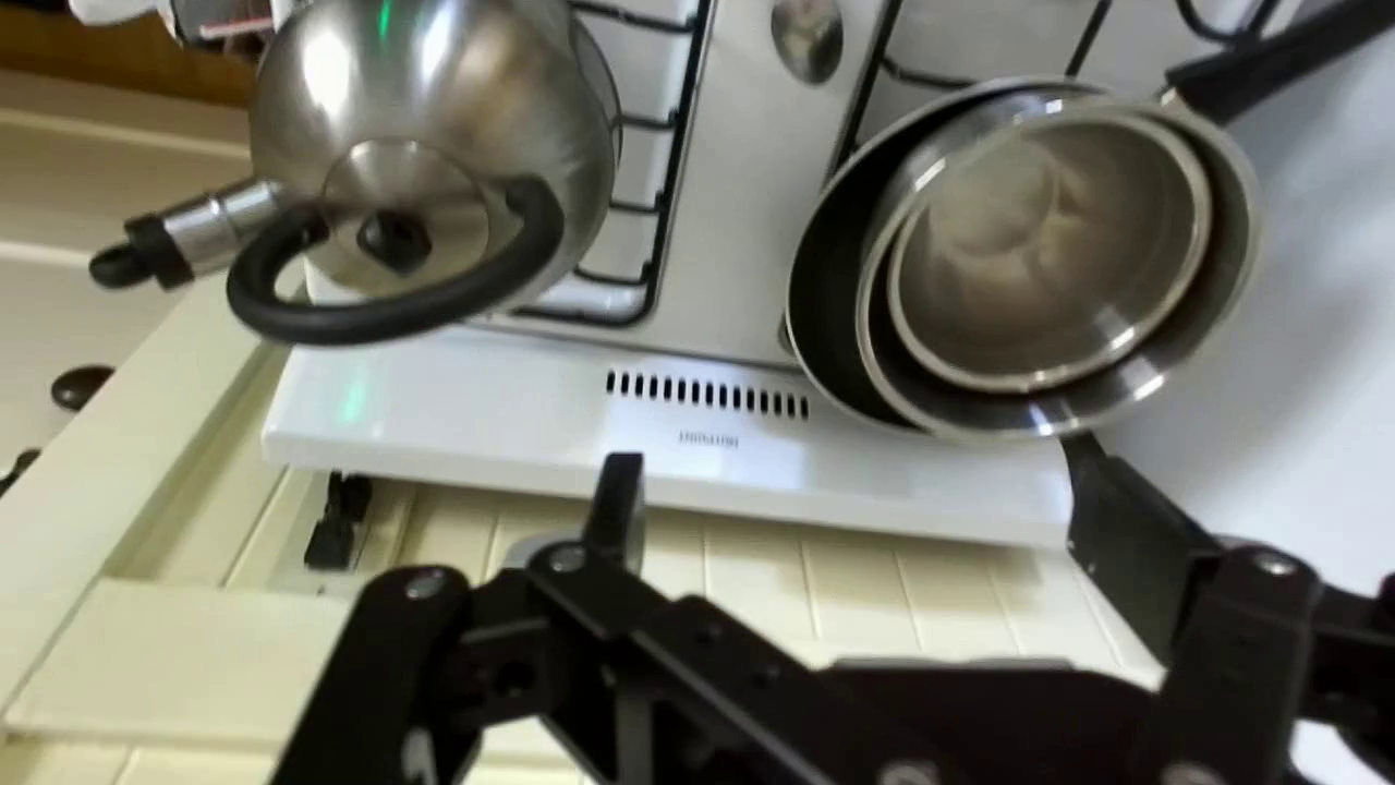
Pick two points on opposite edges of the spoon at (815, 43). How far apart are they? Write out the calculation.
Real span ~ 4.1 cm
Edge pixels: (773, 43), (842, 43)
Apparent span = 842 - 773 = 69 px
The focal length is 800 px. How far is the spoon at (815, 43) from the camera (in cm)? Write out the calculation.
Distance from the camera = focal length * real span / apparent span = 800 * 4.1 / 69 = 47.5 cm
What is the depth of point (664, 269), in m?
0.580
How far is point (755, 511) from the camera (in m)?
0.591
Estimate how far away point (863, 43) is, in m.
0.483
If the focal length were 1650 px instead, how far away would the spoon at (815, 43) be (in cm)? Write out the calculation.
Distance from the camera = focal length * real span / apparent span = 1650 * 4.1 / 69 = 98.0 cm
